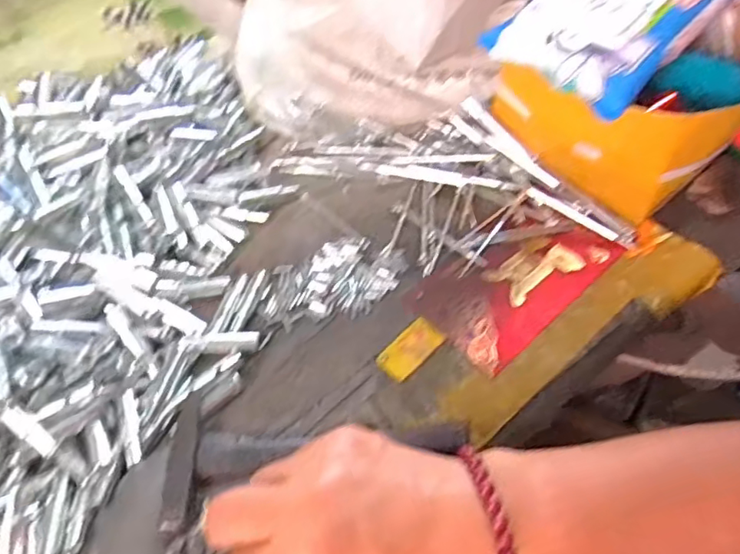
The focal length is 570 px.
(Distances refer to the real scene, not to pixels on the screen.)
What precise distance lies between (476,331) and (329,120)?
0.24 m

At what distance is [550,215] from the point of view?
436 mm

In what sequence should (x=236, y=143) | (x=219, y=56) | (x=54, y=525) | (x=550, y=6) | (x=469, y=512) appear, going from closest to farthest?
(x=469, y=512) → (x=54, y=525) → (x=550, y=6) → (x=236, y=143) → (x=219, y=56)

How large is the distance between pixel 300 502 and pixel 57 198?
291 mm

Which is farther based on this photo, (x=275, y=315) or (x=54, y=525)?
(x=275, y=315)

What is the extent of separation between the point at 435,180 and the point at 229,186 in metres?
0.16

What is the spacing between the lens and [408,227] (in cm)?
43.5

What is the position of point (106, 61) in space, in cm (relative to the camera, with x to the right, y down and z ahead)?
(-24.7, -20.2, 55.5)

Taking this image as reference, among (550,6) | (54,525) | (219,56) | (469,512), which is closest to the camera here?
(469,512)

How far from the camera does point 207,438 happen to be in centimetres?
34.6

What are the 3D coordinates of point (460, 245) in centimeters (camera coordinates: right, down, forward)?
(6.7, -2.2, 42.3)

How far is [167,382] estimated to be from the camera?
1.200 feet

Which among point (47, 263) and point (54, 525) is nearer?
point (54, 525)

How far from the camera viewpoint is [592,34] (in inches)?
14.40

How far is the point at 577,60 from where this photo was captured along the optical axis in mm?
365

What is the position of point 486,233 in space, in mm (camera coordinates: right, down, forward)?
(87, -31, 422)

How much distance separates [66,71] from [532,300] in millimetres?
469

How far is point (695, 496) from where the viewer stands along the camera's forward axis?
28.3cm

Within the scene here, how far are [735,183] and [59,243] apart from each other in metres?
0.50

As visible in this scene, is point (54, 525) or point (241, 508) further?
point (54, 525)

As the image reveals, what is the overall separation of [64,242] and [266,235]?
0.449ft

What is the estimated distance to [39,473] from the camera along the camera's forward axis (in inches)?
13.29

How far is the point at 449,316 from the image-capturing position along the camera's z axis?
0.40 metres
